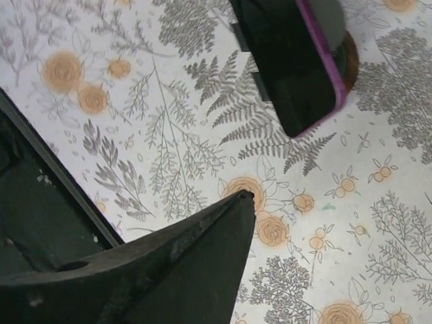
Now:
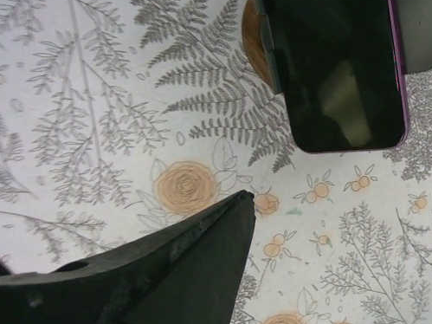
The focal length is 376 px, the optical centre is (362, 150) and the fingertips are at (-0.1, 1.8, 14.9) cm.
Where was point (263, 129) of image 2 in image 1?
[289, 142]
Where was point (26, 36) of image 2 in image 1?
[141, 114]
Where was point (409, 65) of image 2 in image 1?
[329, 44]
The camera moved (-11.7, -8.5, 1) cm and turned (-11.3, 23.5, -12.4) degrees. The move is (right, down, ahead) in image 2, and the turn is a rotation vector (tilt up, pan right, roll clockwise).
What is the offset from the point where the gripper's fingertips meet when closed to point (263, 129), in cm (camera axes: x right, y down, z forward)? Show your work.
Same point in image 1: (289, 142)
Lens distortion: small
Without the rotation = (289, 142) rotated by (11.3, -23.5, 12.4) degrees = (113, 18)
Parallax in x = 113 - 263 = -150 px
Pixels from centre = 113 - 362 = -249 px
Depth = (focal length × move right - pixels from centre × move ahead) / parallax = (376 × (-11.7) - (-249) × 1) / (-150) = (-4399.2 - (-249)) / (-150) = -4150.2 / (-150) = 27.7 cm
Right of the camera = (x - centre x) × depth / focal length = (263 - 362) × 27.7 / 376 = -7.3 cm
Down from the camera = (y - centre y) × depth / focal length = (129 - 150) × 27.7 / 376 = -1.5 cm
Offset = (right, down, depth) - fingertips = (-7.3, -1.5, 27.7) - (-0.1, 1.8, 14.9) = (-7.2, -3.3, 12.8) cm
Would closing now pinch that exact spot? no
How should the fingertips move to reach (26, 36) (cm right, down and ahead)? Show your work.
Same point in image 1: (141, 114)
Lens distortion: small
Without the rotation = (141, 114) rotated by (11.3, -23.5, 12.4) degrees = (-151, -98)
Parallax in x = -151 - 26 = -177 px
Pixels from centre = -151 - 362 = -513 px
Depth = (focal length × move right - pixels from centre × move ahead) / parallax = (376 × (-11.7) - (-513) × 1) / (-177) = (-4399.2 - (-513)) / (-177) = -3886.2 / (-177) = 22.0 cm
Right of the camera ≈ -20.0 cm
Down from the camera ≈ -6.8 cm
Offset = (right, down, depth) - fingertips = (-20.0, -6.8, 22.0) - (-0.1, 1.8, 14.9) = (-19.9, -8.6, 7.1) cm
Would closing now pinch that exact spot? no
